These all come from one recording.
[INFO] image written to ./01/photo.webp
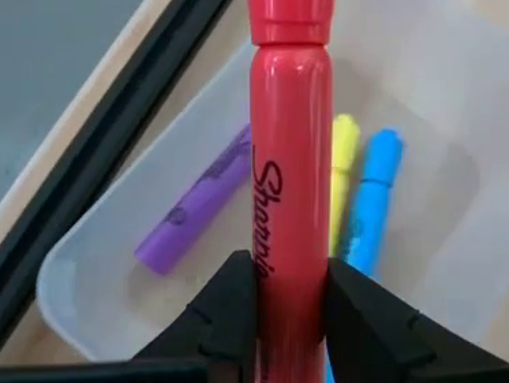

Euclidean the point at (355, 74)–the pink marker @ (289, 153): 7 inches
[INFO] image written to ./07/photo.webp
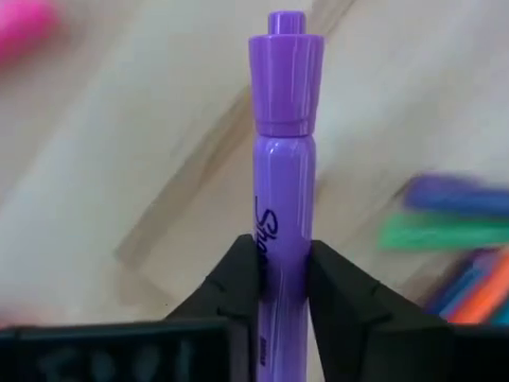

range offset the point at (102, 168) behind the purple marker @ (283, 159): 2 inches
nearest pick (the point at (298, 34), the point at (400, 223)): The point at (298, 34)
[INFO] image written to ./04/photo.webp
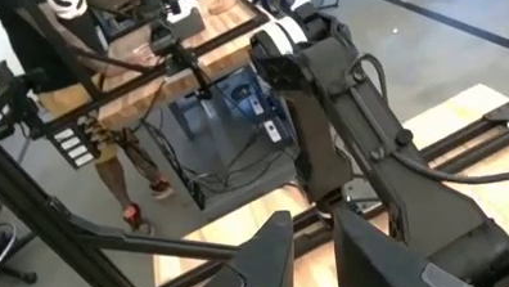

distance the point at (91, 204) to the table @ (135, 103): 53 inches
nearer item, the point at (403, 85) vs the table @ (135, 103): The table @ (135, 103)
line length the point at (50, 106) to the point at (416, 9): 107 inches
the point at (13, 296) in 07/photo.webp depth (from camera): 5 inches
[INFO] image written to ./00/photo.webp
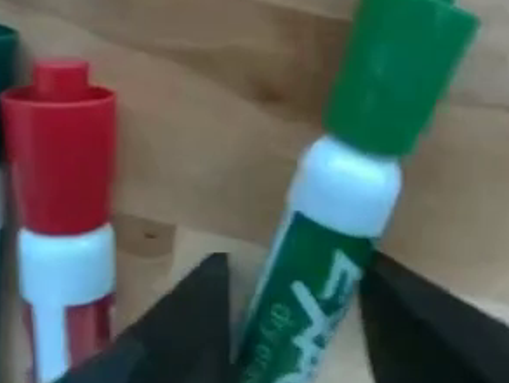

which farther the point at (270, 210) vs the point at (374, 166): The point at (270, 210)
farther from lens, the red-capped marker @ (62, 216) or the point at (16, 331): The point at (16, 331)
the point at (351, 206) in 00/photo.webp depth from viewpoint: 4 inches
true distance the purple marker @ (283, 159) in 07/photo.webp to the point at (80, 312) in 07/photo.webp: 5 inches
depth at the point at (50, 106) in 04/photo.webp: 70 inches
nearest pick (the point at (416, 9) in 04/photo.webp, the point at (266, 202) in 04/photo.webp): The point at (266, 202) in 04/photo.webp
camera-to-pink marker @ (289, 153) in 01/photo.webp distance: 3 inches
